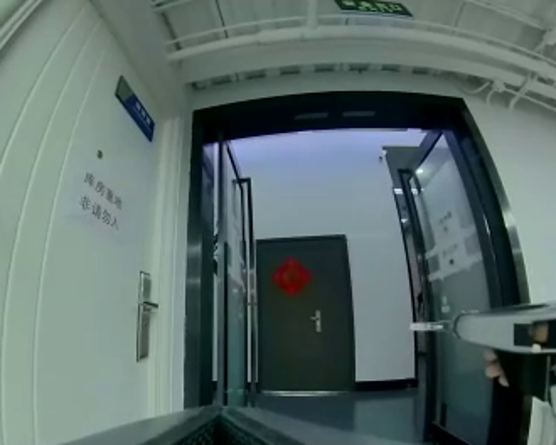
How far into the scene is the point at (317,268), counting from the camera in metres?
approximately 3.98 meters
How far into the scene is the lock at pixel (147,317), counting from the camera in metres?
approximately 0.83 meters
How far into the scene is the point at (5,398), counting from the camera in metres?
approximately 0.22 meters
